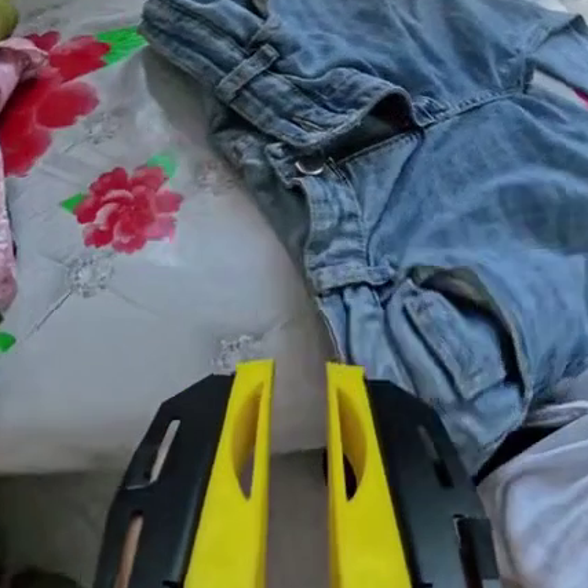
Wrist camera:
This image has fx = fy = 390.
camera-to-light blue jeans at (481, 175) distance (mm): 297
the spot at pixel (584, 83) to the light blue jeans at (481, 175) dist (mm): 343
the spot at pixel (382, 81)/the spot at pixel (584, 83) closer to camera: spot at pixel (382, 81)
